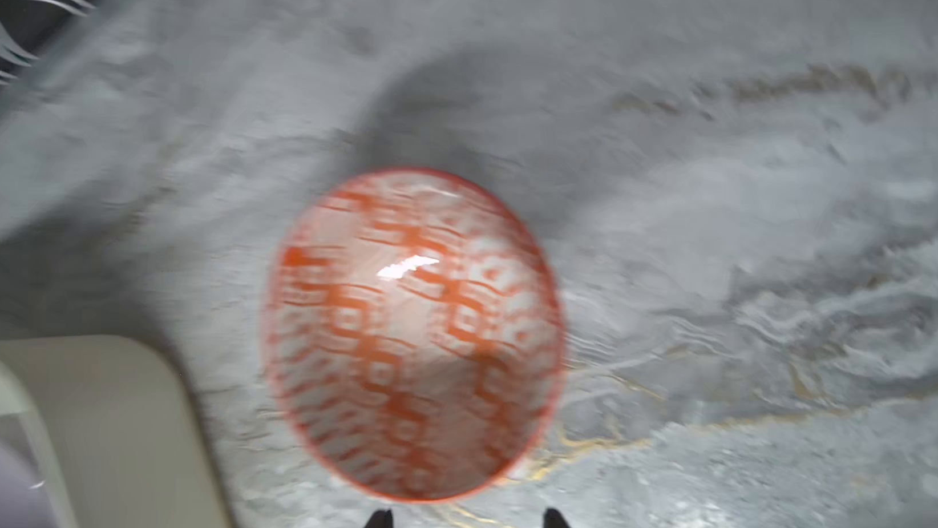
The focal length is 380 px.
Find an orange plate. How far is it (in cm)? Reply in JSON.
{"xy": [413, 329], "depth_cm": 19.5}
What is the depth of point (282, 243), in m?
0.215
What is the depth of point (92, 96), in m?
0.233
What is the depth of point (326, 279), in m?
0.169
